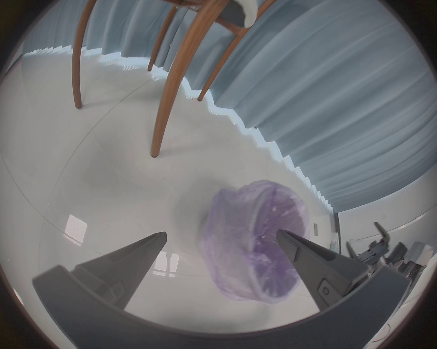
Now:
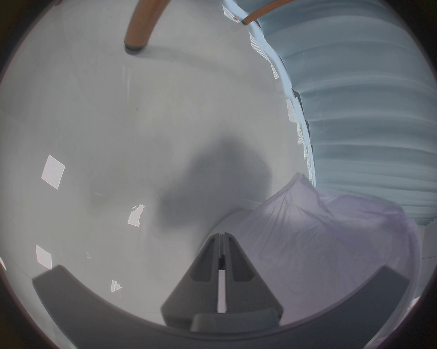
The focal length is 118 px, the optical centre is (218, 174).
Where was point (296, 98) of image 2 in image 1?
[257, 129]
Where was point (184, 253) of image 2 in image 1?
[190, 231]
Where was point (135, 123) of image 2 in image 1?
[165, 183]
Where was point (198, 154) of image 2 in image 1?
[189, 189]
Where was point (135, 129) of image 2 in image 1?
[165, 185]
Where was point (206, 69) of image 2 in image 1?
[184, 153]
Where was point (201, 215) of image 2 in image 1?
[195, 213]
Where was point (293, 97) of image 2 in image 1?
[253, 130]
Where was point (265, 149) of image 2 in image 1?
[228, 177]
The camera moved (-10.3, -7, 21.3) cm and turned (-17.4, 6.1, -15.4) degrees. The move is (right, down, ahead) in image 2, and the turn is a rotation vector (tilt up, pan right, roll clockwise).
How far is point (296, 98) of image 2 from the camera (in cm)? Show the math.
In image 1: (257, 129)
Lens distortion: too large to triangulate
Depth: about 44.4 cm
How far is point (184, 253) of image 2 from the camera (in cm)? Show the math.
In image 1: (190, 231)
Lens distortion: too large to triangulate
Depth: about 13.7 cm
